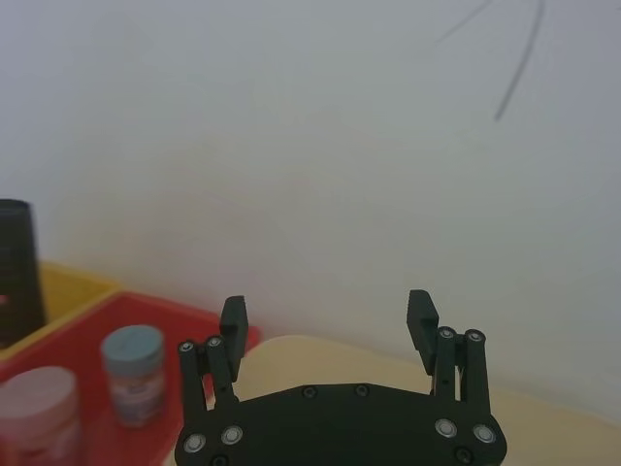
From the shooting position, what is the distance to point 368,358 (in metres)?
0.353

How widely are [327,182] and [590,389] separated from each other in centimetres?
30.0

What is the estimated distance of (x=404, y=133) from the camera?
315 mm

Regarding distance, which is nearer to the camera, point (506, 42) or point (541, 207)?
point (506, 42)

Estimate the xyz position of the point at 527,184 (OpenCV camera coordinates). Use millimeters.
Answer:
(169, -38, 298)

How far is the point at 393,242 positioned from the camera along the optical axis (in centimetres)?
35.3

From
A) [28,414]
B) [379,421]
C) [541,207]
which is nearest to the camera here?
[379,421]

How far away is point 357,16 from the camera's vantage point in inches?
11.59

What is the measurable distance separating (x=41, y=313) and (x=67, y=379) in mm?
175

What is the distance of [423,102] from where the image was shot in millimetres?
301

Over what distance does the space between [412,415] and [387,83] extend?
0.264 metres

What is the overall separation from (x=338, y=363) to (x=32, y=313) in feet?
1.047

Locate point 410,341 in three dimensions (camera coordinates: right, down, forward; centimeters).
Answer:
(9.8, 10.8, 38.0)

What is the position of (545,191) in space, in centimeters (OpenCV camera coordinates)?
(18.2, -3.2, 29.5)

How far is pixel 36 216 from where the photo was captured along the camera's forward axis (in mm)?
495

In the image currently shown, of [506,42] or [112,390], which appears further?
[112,390]

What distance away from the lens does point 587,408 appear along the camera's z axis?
0.342 metres

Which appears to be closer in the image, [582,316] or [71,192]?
[582,316]

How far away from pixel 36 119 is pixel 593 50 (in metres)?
0.551

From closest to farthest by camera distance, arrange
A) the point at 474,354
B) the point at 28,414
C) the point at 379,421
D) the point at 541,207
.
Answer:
the point at 379,421 < the point at 474,354 < the point at 28,414 < the point at 541,207

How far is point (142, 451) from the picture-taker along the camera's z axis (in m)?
0.318

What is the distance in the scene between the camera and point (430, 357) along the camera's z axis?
14.4 cm

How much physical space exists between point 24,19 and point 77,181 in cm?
17.5
